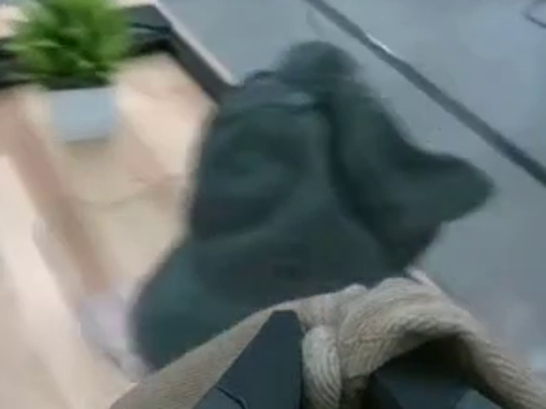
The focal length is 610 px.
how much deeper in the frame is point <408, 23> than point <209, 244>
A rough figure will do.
223 centimeters
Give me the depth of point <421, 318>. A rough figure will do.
9 centimeters
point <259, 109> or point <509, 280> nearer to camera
Point <259, 109>
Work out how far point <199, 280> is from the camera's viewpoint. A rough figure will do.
42 centimeters
